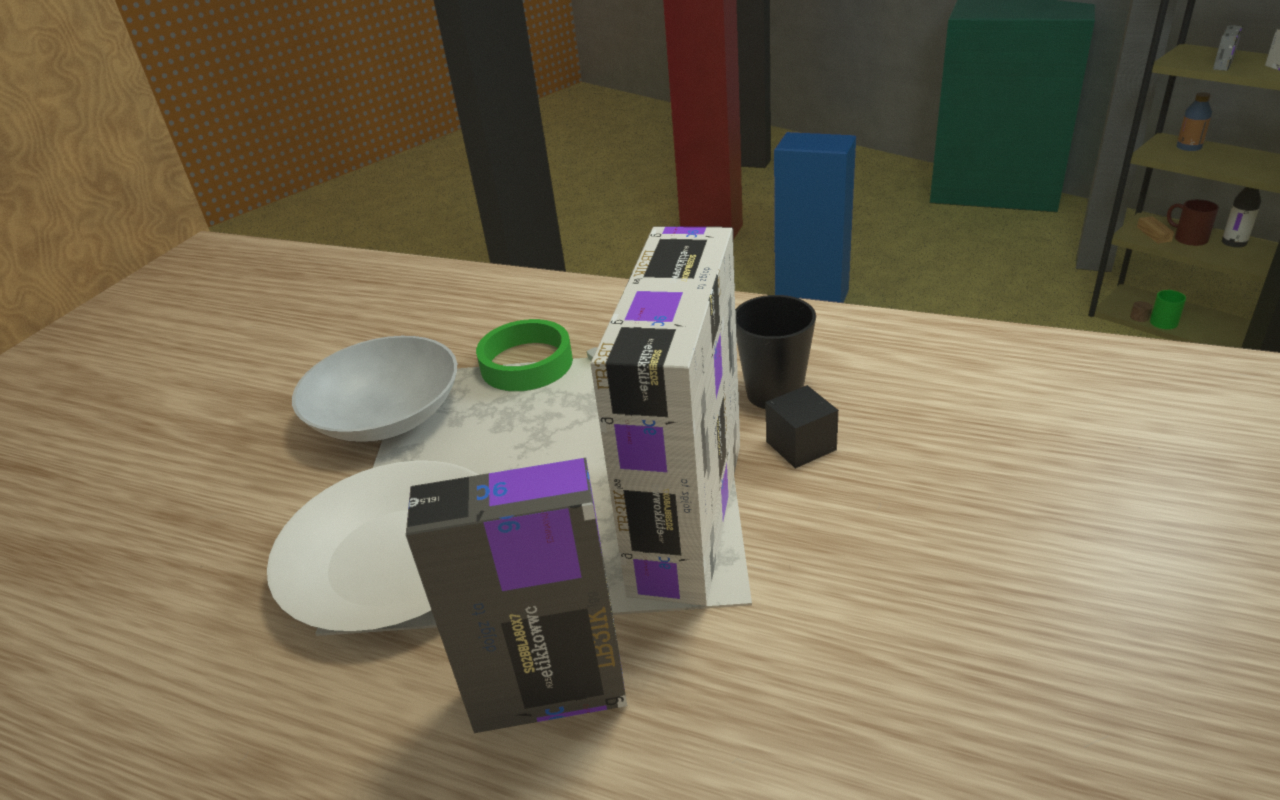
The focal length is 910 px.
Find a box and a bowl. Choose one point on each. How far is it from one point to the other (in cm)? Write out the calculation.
Box: at (671, 412), depth ≈ 53.0 cm
Bowl: at (376, 388), depth ≈ 87.5 cm
Difference in the image plane ≈ 27.3 cm
Depth difference = 87.5 - 53.0 = 34.5 cm
Total distance = √(difference in the image plane² + depth difference²) = √(27.3² + 34.5²) = 44.0 cm
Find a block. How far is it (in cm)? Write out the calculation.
Pixel: (801, 426)
Edge pixels: (766, 441), (838, 410)
Size in the image = √((838 - 766)² + (441 - 410)²) = 78 px
Physical size ≈ 6.6 cm
Depth = focal length × physical size / size in the image = 910 × 6.6 / 78 = 77.0 cm
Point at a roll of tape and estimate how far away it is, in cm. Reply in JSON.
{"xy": [526, 373], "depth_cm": 84.5}
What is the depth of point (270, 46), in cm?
343.4
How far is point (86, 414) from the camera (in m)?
0.899
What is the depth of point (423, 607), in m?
0.624
